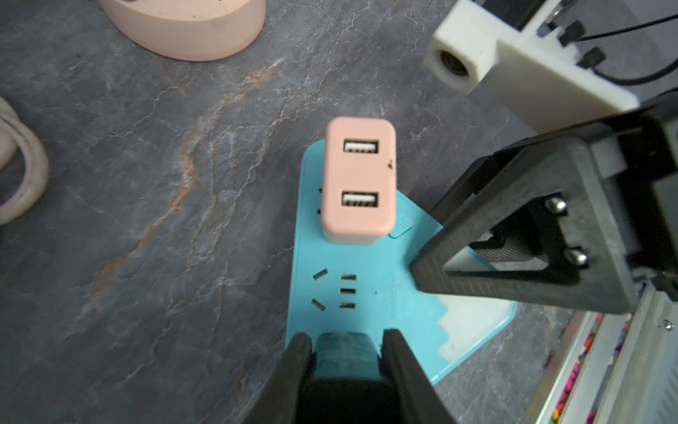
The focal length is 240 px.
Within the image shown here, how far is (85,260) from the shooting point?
121 millimetres

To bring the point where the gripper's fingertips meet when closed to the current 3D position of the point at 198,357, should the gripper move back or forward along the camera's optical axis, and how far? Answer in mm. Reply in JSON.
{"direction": "forward", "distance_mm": 31}

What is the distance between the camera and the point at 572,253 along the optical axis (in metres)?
0.084

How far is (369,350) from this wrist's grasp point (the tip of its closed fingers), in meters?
0.017

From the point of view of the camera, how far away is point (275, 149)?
0.160 metres

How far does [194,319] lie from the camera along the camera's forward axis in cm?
12.9

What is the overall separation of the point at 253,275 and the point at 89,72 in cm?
14.5

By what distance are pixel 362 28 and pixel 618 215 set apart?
202 mm

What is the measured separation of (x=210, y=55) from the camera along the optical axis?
0.505ft

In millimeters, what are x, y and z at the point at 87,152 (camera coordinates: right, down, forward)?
(-140, -29, 131)

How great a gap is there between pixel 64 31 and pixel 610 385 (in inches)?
18.21

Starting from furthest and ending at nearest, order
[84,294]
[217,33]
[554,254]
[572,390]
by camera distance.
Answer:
[572,390] → [217,33] → [84,294] → [554,254]

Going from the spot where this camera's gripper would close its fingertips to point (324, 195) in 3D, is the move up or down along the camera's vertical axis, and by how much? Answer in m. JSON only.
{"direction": "up", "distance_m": 0.055}

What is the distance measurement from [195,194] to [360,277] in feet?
0.353

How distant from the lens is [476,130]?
0.702 feet

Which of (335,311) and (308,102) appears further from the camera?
(308,102)

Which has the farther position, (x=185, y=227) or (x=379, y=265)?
(x=185, y=227)

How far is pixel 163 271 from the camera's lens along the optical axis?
5.10 inches

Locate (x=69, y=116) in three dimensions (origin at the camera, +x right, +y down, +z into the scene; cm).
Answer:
(-15.1, -4.8, 13.2)

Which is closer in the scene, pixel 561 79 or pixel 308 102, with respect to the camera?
pixel 561 79

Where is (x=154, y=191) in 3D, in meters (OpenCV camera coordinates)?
(-0.107, -0.009, 0.136)

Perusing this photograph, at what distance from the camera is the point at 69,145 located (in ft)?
0.423

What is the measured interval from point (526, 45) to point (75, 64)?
233 mm

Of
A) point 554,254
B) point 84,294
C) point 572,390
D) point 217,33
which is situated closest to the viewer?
point 554,254

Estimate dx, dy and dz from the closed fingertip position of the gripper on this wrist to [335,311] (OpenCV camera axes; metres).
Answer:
(-0.003, -0.008, 0.009)

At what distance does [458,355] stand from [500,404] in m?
0.105

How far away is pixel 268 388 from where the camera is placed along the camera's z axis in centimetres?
6.5
